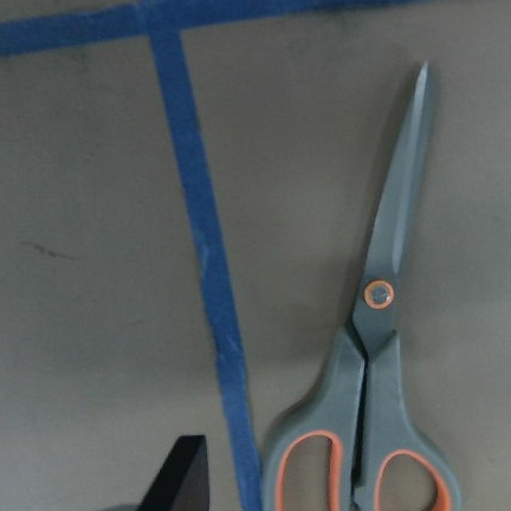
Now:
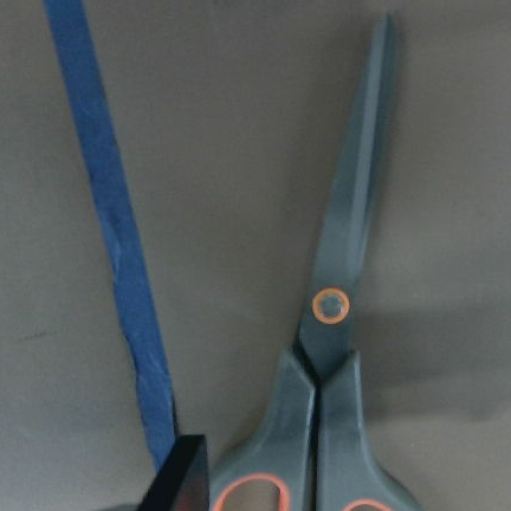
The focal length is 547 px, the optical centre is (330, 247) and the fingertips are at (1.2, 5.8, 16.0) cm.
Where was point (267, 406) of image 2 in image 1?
[324, 375]
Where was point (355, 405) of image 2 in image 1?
[396, 374]
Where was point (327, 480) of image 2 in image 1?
[372, 435]
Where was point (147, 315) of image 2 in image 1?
[227, 303]
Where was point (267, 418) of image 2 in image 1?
[325, 385]
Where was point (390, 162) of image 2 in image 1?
[427, 180]
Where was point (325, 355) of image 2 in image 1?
[373, 334]
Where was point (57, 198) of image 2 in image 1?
[156, 210]
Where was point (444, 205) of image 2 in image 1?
[468, 213]
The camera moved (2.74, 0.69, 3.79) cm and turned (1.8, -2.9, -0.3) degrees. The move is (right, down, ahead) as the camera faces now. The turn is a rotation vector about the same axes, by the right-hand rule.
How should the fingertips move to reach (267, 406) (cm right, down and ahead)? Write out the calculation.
In image 1: (324, 375)
Lens distortion: small
Corrected for the turn = (324, 375) rotated by (-1.8, 2.9, 0.3) degrees = (351, 393)
Disparity in x = 351 − 267 = 84 px
Pixels from centre = 351 − 330 = 21 px
Depth = (focal length × move right − pixels from centre × move ahead) ÷ disparity = (547 × 2.74 − 21 × 3.79) ÷ 84 = (1498.78 − 79.59) ÷ 84 = 1419.19 ÷ 84 = 16.9 cm
Right of the camera = (x − centre x) × depth ÷ focal length = (267 − 330) × 16.9 ÷ 547 = -1.9 cm
Down from the camera = (y − centre y) × depth ÷ focal length = (406 − 247) × 16.9 ÷ 547 = 4.9 cm
Offset = (right, down, depth) − fingertips = (-1.9, 4.9, 16.9) − (1.2, 5.8, 16.0) = (-3.1, -0.9, 0.9) cm
If I closed now, would that point be between the fingertips? maybe
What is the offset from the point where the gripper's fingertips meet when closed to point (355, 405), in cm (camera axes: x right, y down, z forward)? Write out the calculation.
In image 1: (396, 374)
Lens distortion: small
Corrected for the turn = (396, 374) rotated by (-1.8, 2.9, 0.3) degrees = (424, 394)
Disparity in x = 424 − 355 = 69 px
Pixels from centre = 424 − 330 = 94 px
Depth = (focal length × move right − pixels from centre × move ahead) ÷ disparity = (547 × 2.74 − 94 × 3.79) ÷ 69 = (1498.78 − 356.26) ÷ 69 = 1142.52 ÷ 69 = 16.6 cm
Right of the camera = (x − centre x) × depth ÷ focal length = (355 − 330) × 16.6 ÷ 547 = 0.8 cm
Down from the camera = (y − centre y) × depth ÷ focal length = (405 − 247) × 16.6 ÷ 547 = 4.8 cm
Offset = (right, down, depth) − fingertips = (0.8, 4.8, 16.6) − (1.2, 5.8, 16.0) = (-0.4, -1.0, 0.6) cm
If I closed now, would that point be between the fingertips? maybe
